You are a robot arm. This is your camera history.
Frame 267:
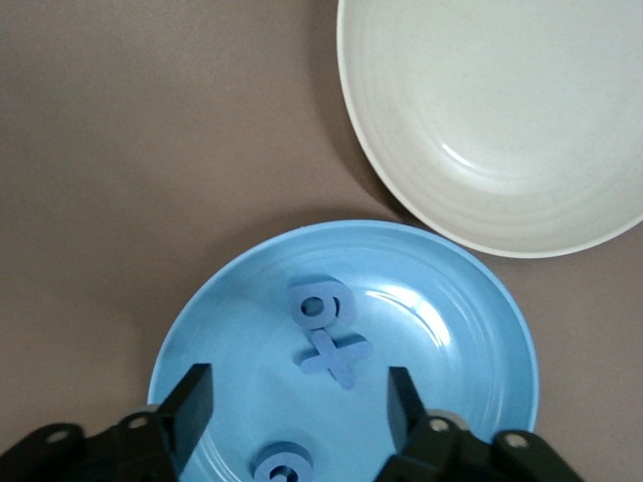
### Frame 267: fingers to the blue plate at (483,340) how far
10.5 cm from the fingertips.

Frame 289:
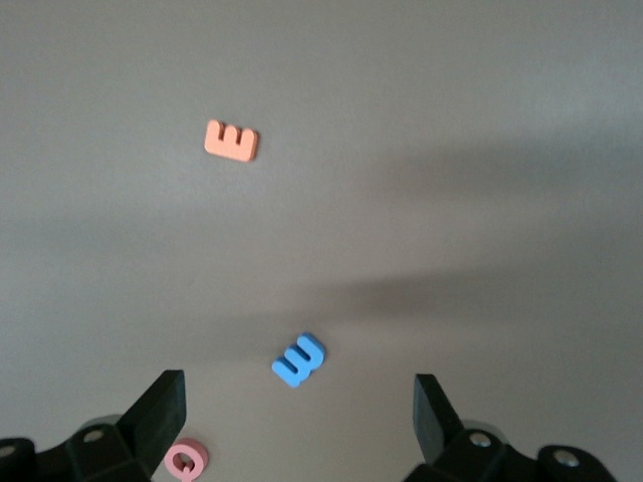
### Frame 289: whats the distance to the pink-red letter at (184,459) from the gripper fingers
Approximately 21.2 cm.

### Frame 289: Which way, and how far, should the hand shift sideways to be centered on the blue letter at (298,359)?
0.8 cm to the left to line up with the blue letter at (298,359).

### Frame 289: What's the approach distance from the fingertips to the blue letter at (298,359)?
10.9 cm ahead.

